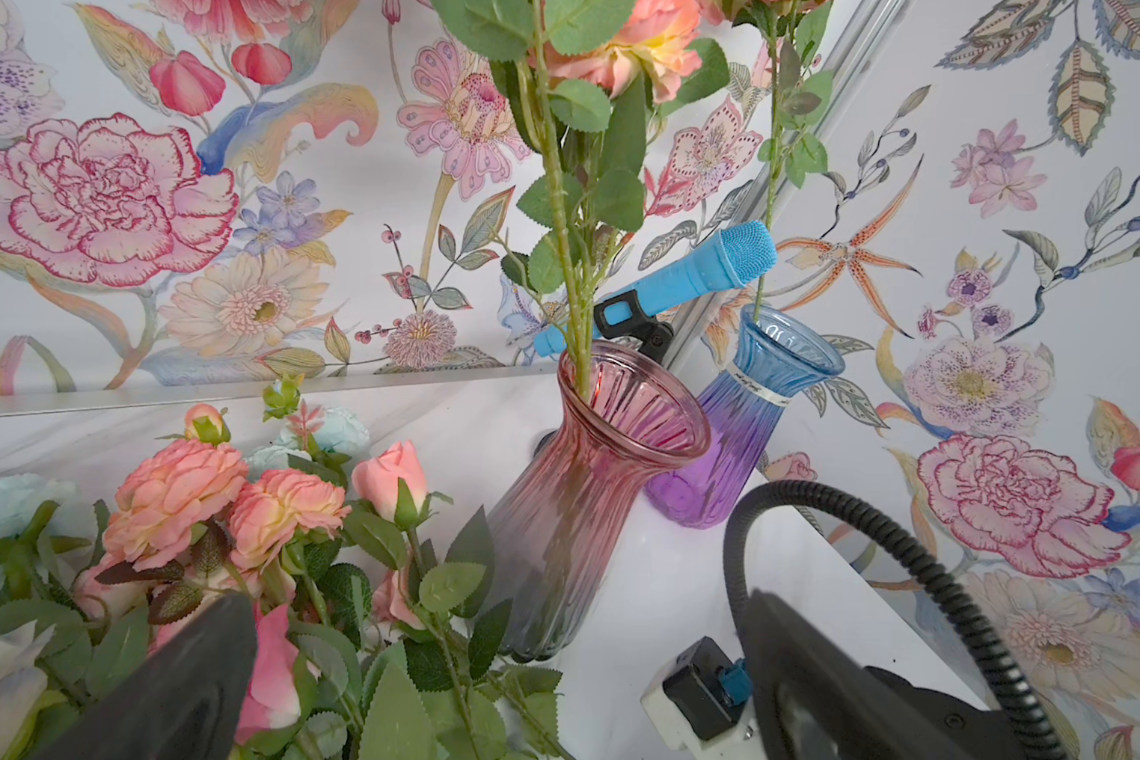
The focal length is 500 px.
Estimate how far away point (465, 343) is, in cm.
64.1
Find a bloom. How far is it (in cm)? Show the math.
Location: (1012, 499)
Opposite edges: (999, 553), (1047, 451)
Span in the image = √((1047 - 999)² + (553 - 451)²) = 113 px
Physical span ≈ 11.4 cm
Distance from the camera = focal length × physical span / span in the image = 500 × 11.4 / 113 = 50.4 cm
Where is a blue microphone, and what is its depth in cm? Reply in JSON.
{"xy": [733, 256], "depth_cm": 40.0}
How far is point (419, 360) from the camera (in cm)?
61.9
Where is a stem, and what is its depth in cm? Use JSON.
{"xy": [304, 739], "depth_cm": 24.3}
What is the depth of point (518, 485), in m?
0.359
